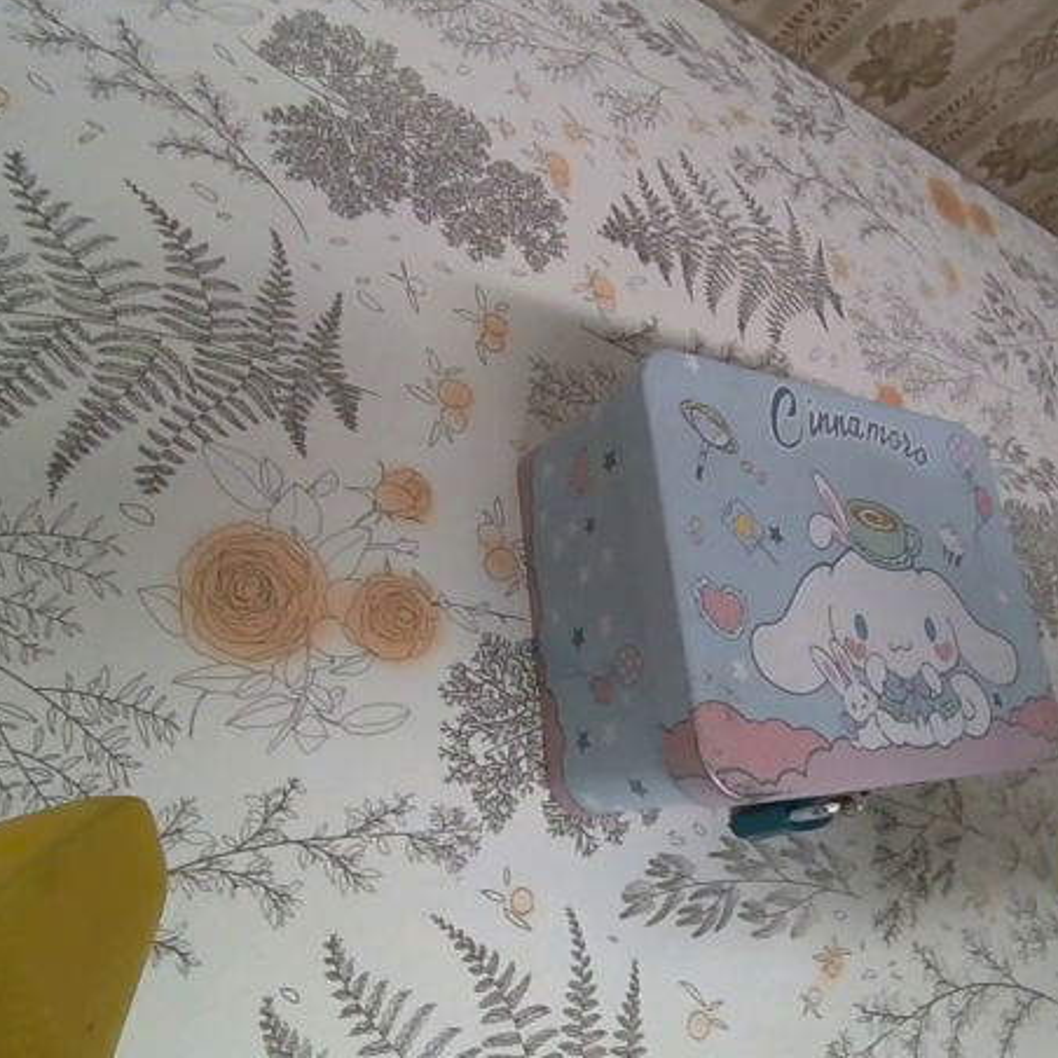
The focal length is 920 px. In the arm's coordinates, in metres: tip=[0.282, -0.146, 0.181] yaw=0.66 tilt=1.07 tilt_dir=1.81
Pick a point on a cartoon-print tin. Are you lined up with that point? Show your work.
Cartoon-print tin: pixel (782, 607)
Spot straight below the gripper: (197, 908)
Error right in the image ≈ 0.126 m
Error up in the image ≈ 0.078 m
Image right, in the arm's axes = (cos(yaw), sin(yaw)) = (cos(0.66), sin(0.66)) = (0.790, 0.613)
Image up, in the arm's axes = (-sin(yaw), cos(yaw)) = (-0.613, 0.790)
Move = error right × image right + error up × image up = 0.126 × (0.790, 0.613) + 0.078 × (-0.613, 0.790) = (0.052, 0.139) m
Target = tip + move = (0.282, -0.146) + (0.052, 0.139) = (0.334, -0.007) m
Length of the move = √(0.052² + 0.139²) = 0.148 m
Lined up (within 0.02 m)? 0.148 ≥ 0.02, so no
